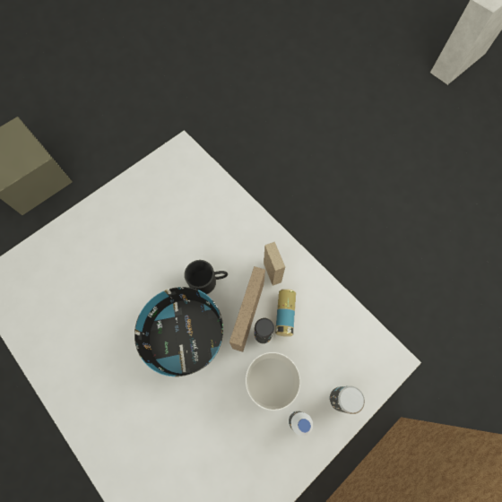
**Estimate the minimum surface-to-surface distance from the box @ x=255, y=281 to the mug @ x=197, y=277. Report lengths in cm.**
8 cm

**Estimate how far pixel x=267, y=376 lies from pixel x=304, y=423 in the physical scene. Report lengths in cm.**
20 cm

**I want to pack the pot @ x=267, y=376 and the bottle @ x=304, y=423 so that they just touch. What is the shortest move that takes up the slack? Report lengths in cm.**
3 cm

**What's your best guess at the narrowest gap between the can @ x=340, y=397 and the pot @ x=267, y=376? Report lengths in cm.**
10 cm

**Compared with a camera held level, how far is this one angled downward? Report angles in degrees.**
69 degrees

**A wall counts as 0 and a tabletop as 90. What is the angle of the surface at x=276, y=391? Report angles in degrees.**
90 degrees

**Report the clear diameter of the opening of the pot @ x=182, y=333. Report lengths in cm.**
24 cm

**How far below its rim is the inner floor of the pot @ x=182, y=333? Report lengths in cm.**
11 cm

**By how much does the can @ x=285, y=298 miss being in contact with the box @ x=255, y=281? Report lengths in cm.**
5 cm

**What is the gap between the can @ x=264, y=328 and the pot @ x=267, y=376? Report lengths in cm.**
4 cm

